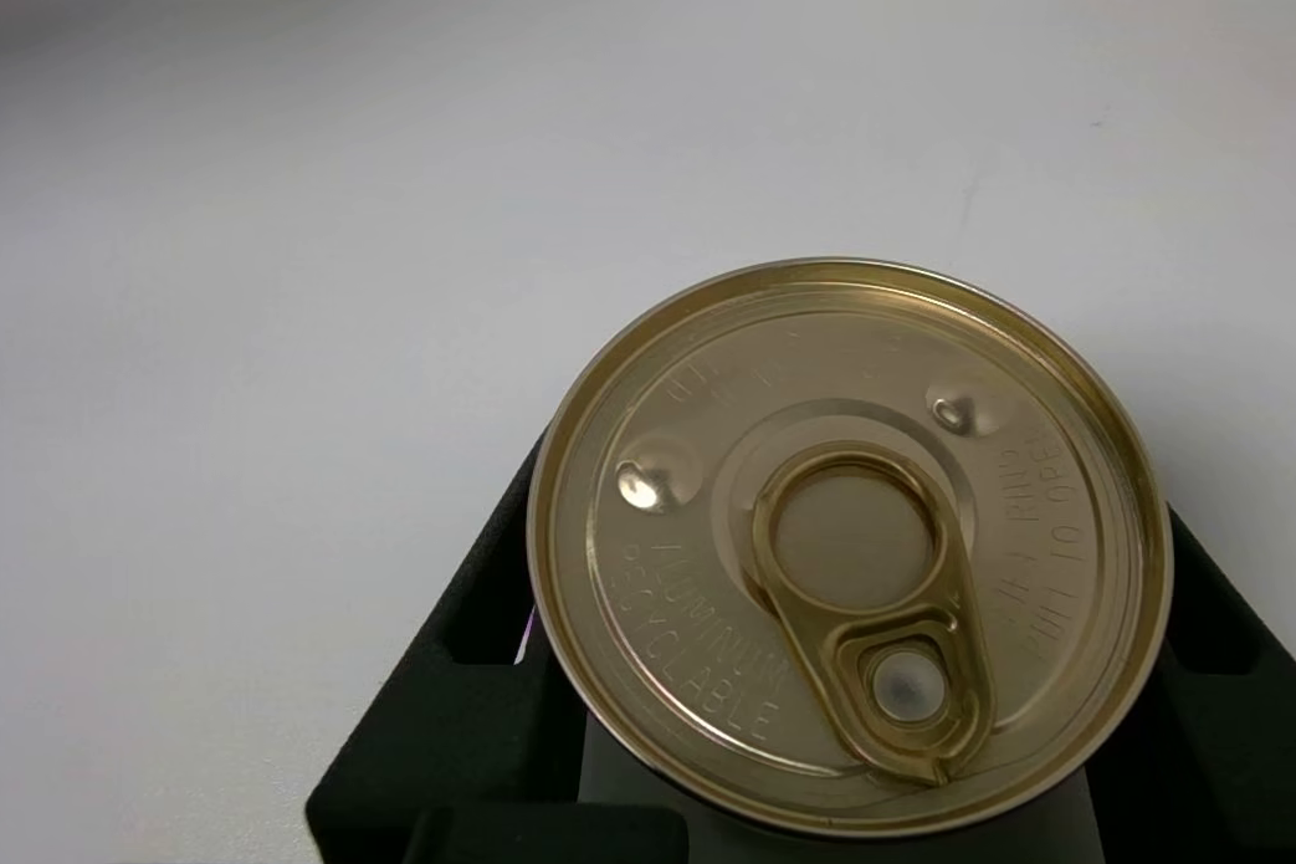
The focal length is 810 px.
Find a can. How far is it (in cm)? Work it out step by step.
Position in the image: (848, 530)
Endpoints: (528, 548), (1169, 548)
Size in pixels = 1169 - 528 = 641 px
True size ≈ 7.2 cm
Depth = focal length × true size / size in pixels = 810 × 7.2 / 641 = 9.1 cm
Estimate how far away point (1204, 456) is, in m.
0.14
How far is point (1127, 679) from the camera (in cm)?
8.5
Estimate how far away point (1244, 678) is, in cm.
8.6
